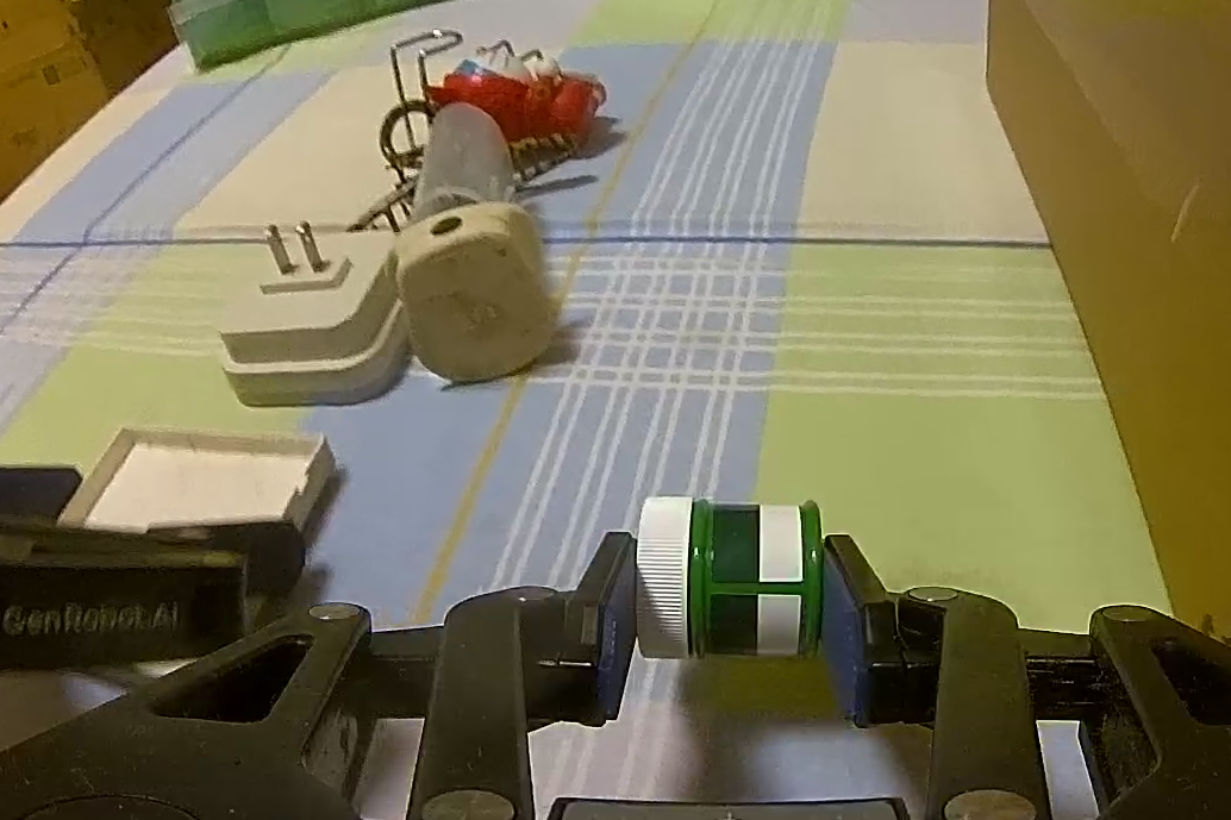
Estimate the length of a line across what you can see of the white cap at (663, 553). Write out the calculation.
Actual size ≈ 2.6 cm
Endpoints: (662, 657), (665, 496)
Size in pixels = √((665 - 662)² + (657 - 496)²) = 161 px
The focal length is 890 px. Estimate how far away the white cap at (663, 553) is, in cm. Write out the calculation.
Distance = focal length · actual size / size in pixels = 890 · 2.6 / 161 = 14.4 cm
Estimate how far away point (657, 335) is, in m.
0.280
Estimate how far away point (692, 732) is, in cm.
17.8
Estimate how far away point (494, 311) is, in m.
0.256
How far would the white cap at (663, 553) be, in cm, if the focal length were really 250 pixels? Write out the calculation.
Distance = focal length · actual size / size in pixels = 250 · 2.6 / 161 = 4.0 cm
